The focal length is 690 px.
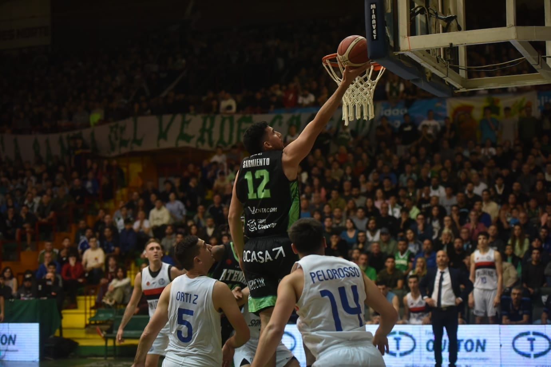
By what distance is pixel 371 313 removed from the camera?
12.8 meters

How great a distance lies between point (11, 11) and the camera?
2628 cm

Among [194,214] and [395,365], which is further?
[194,214]

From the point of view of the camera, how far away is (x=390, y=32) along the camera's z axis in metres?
6.04

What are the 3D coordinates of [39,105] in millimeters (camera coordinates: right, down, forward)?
(-8254, -2742, 24281)

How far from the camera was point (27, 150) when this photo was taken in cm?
2192

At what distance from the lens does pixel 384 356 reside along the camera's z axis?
1187 centimetres

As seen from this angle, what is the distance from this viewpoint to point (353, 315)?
433 centimetres

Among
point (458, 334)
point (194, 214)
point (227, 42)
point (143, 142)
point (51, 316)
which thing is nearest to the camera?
point (458, 334)

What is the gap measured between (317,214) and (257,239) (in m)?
9.38

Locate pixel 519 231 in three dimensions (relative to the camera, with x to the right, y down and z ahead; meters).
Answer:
(4.51, 0.90, 12.84)

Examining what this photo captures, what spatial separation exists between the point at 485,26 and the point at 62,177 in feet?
43.6

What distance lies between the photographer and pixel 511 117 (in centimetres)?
1675

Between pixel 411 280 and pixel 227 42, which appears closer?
pixel 411 280

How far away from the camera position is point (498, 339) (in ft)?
36.7

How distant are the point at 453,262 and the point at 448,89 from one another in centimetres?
581

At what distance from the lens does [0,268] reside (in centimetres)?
1891

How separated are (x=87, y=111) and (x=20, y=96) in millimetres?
3770

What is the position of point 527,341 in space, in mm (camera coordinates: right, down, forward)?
(3961, 2481, 10914)

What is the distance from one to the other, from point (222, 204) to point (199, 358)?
11.5 metres

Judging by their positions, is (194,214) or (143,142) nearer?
(194,214)

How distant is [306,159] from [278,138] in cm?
1193

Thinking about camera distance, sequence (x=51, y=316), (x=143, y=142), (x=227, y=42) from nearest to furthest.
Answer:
(x=51, y=316) → (x=143, y=142) → (x=227, y=42)
